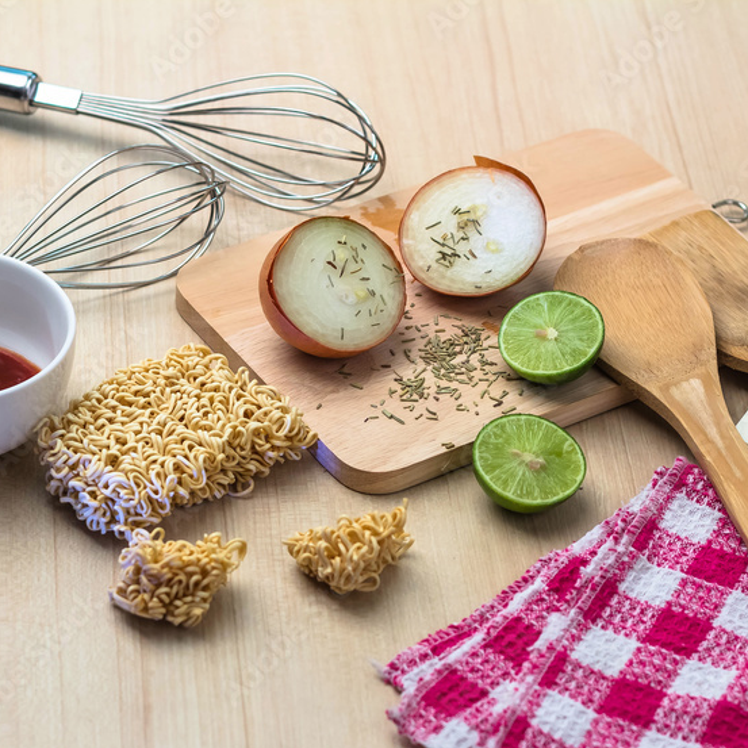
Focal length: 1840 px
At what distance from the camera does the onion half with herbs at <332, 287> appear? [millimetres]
735 millimetres
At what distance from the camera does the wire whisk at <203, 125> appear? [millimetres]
861 millimetres
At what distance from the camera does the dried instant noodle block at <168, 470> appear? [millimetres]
682 millimetres
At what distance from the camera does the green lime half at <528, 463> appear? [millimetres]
702 millimetres
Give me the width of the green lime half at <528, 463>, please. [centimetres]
4.2 centimetres
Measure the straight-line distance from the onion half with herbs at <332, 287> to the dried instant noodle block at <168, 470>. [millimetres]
108 millimetres
